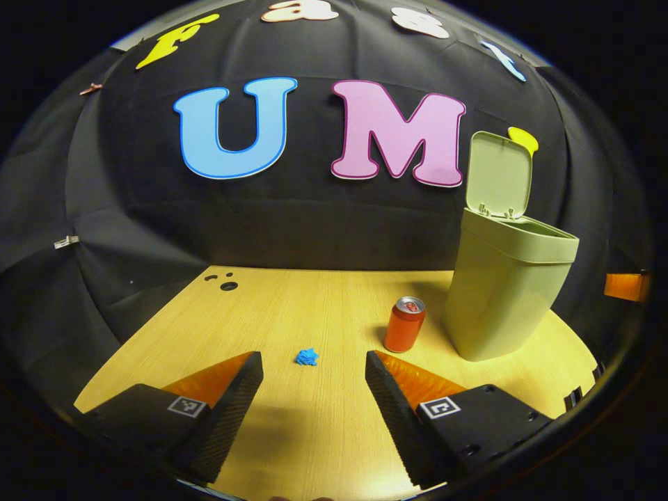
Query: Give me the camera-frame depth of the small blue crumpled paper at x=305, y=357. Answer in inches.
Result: around 14.0 inches
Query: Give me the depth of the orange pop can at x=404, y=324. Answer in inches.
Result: around 14.0 inches
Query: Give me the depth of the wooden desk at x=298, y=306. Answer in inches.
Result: around 20.6 inches
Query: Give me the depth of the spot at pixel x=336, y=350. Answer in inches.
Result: around 15.4 inches
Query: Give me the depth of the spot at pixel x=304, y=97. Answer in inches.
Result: around 16.8 inches
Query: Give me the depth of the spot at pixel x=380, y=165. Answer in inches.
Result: around 20.5 inches
